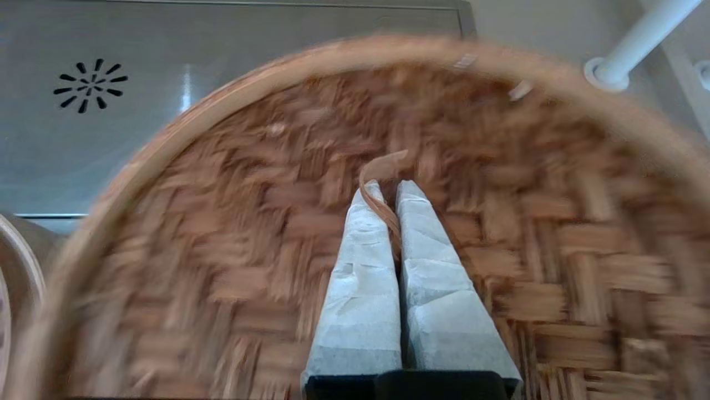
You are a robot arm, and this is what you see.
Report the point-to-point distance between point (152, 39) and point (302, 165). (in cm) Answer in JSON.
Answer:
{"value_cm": 43.5}
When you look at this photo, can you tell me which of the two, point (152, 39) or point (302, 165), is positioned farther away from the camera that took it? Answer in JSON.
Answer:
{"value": "point (152, 39)"}
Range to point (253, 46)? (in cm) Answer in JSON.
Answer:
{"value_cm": 47.3}
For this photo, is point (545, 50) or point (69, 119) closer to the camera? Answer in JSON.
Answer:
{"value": "point (69, 119)"}
